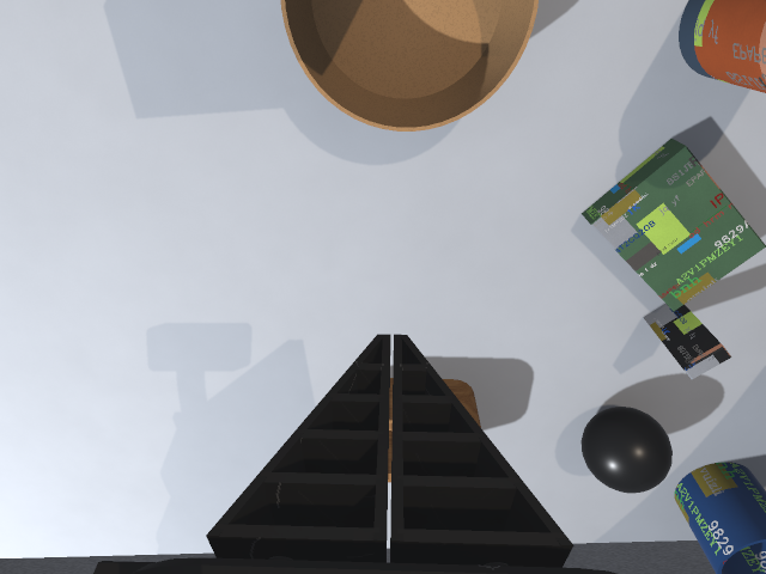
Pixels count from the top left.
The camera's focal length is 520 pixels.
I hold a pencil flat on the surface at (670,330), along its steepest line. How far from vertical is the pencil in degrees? About 0 degrees
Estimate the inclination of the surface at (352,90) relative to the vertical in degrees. About 9 degrees
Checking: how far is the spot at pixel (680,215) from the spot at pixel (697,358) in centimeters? About 7.7 centimetres
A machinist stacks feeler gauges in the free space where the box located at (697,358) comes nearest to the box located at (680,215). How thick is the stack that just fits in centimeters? About 0.5 centimetres
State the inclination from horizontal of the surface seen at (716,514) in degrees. About 90 degrees
